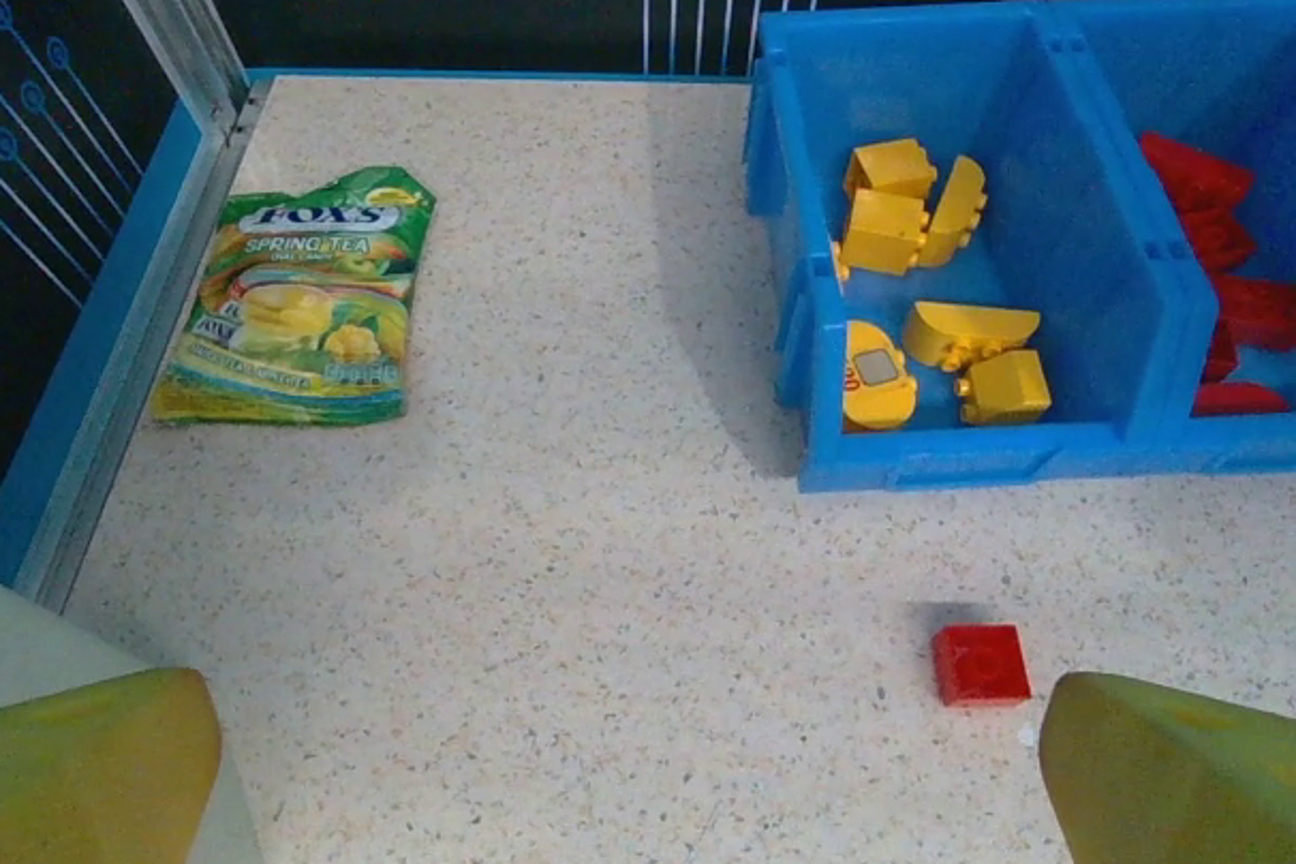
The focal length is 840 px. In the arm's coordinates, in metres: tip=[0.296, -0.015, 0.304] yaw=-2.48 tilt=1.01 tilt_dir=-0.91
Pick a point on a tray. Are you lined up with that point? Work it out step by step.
Tray: pixel (954, 460)
Spot straight below the gripper: (623, 857)
Gap right in the image ≈ 0.150 m
Gap up in the image ≈ 0.158 m
Image right, in the arm's axes = (cos(yaw), sin(yaw)) = (cos(-2.48), sin(-2.48)) = (-0.789, -0.614)
Image up, in the arm's axes = (-sin(yaw), cos(yaw)) = (0.614, -0.789)
Move = gap right · image right + gap up · image up = 0.150 · (-0.789, -0.614) + 0.158 · (0.614, -0.789) = (-0.021, -0.217) m
Target = tip + move = (0.296, -0.015) + (-0.021, -0.217) = (0.275, -0.232) m
Distance to move = √((-0.021)² + (-0.217)²) = 0.218 m
Lined up (within 0.02 m)? 0.218 ≥ 0.02, so no
